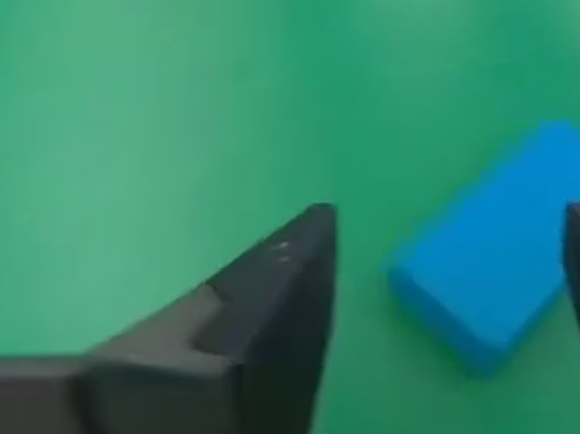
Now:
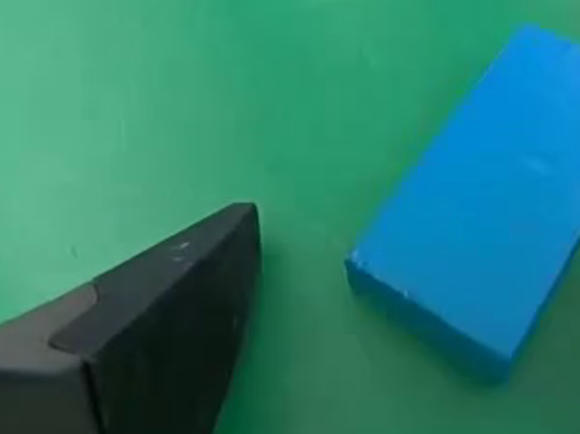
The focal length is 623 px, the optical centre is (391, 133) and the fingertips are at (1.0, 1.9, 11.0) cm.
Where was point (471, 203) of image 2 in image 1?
[488, 240]
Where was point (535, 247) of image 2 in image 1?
[529, 279]
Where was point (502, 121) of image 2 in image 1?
[523, 187]
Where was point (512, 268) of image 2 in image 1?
[510, 290]
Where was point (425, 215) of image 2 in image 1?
[452, 241]
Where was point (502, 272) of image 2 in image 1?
[502, 291]
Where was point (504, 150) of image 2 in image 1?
[520, 207]
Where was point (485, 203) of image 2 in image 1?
[498, 242]
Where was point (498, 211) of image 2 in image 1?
[507, 249]
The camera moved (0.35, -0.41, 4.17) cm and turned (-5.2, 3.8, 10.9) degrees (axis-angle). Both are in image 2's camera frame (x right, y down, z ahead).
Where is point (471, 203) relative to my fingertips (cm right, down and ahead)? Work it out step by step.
In image 1: (488, 240)
Lens distortion: small
Corrected for the turn = (488, 240) rotated by (5.2, -3.8, -10.9) degrees = (458, 166)
Shift in y = 166 - 203 = -37 px
Pixels from centre = 166 - 133 = 33 px
Depth = (focal length * move down - pixels from centre * move ahead) / shift = (623 * (-0.41) - 33 * 4.17) / (-37) = (-255.43 - 137.61) / (-37) = -393.04 / (-37) = 10.6 cm
Right of the camera = (x - centre x) * depth / focal length = (471 - 391) * 10.6 / 623 = 1.4 cm
Down from the camera = (y - centre y) * depth / focal length = (203 - 133) * 10.6 / 623 = 1.2 cm
Offset = (right, down, depth) - fingertips = (1.4, 1.2, 10.6) - (1.0, 1.9, 11.0) = (0.4, -0.7, -0.4) cm
Would the fingertips close on that exact spot? yes
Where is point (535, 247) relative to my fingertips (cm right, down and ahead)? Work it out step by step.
In image 1: (529, 279)
Lens distortion: small
Corrected for the turn = (529, 279) rotated by (5.2, -3.8, -10.9) degrees = (504, 195)
Shift in y = 195 - 247 = -52 px
Pixels from centre = 195 - 133 = 62 px
Depth = (focal length * move down - pixels from centre * move ahead) / shift = (623 * (-0.41) - 62 * 4.17) / (-52) = (-255.43 - 258.54) / (-52) = -513.97 / (-52) = 9.9 cm
Right of the camera = (x - centre x) * depth / focal length = (535 - 391) * 9.9 / 623 = 2.3 cm
Down from the camera = (y - centre y) * depth / focal length = (247 - 133) * 9.9 / 623 = 1.8 cm
Offset = (right, down, depth) - fingertips = (2.3, 1.8, 9.9) - (1.0, 1.9, 11.0) = (1.3, -0.1, -1.1) cm
Would the fingertips close on that exact spot? yes
